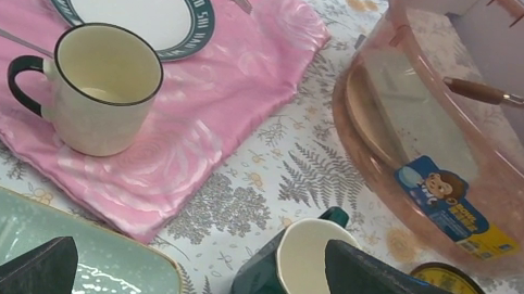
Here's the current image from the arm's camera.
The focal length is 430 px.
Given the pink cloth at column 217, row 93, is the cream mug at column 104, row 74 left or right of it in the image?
Left.
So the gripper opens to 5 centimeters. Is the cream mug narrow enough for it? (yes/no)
No.
